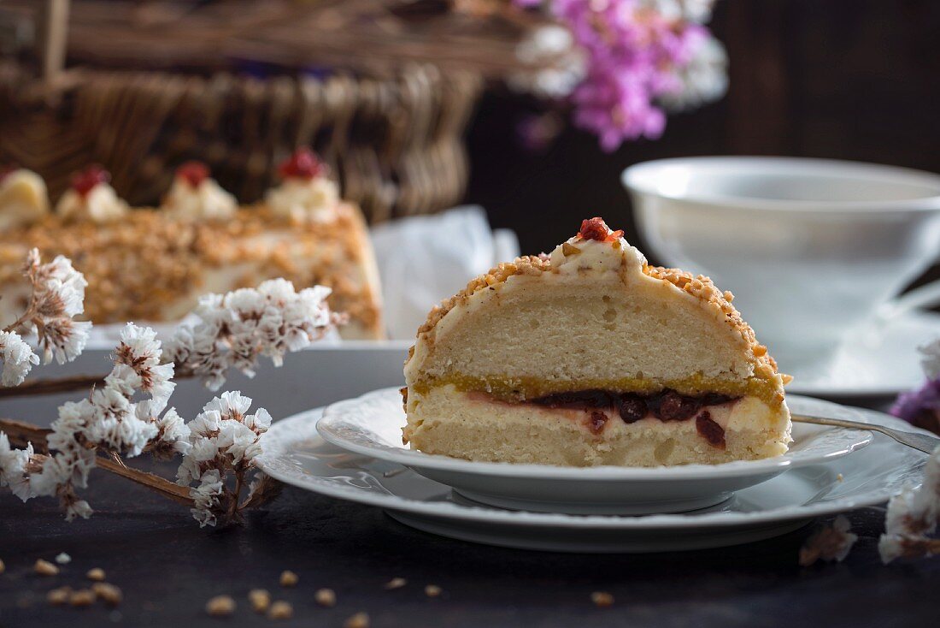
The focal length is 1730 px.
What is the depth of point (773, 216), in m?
0.732
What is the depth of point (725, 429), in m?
0.531
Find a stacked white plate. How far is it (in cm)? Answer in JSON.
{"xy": [598, 493], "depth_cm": 49.6}
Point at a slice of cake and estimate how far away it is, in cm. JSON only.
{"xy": [591, 365], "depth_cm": 53.4}
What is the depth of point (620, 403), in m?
0.533
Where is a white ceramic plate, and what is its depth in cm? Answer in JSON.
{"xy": [592, 532], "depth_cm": 48.8}
